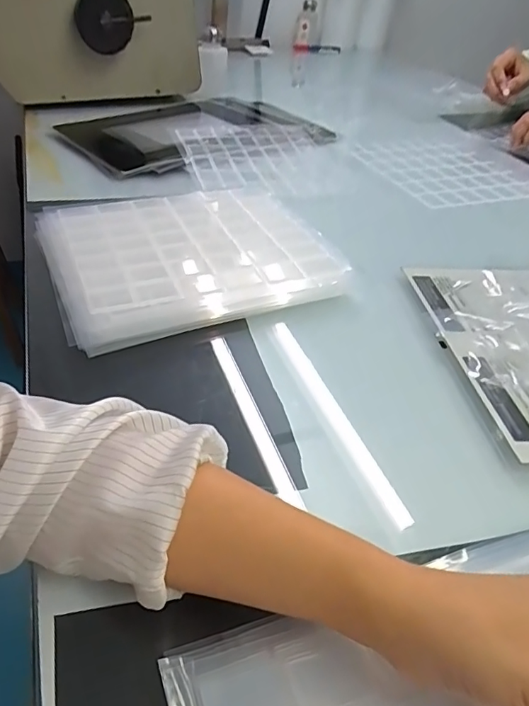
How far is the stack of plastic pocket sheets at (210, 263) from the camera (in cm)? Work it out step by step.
Opposite edges: (59, 303), (323, 239)
True size ≈ 29.2 cm
Size in pixels = √((323 - 59)² + (303 - 239)²) = 272 px
Focal length ≈ 500 px
Depth = focal length · true size / size in pixels = 500 · 29.2 / 272 = 53.7 cm
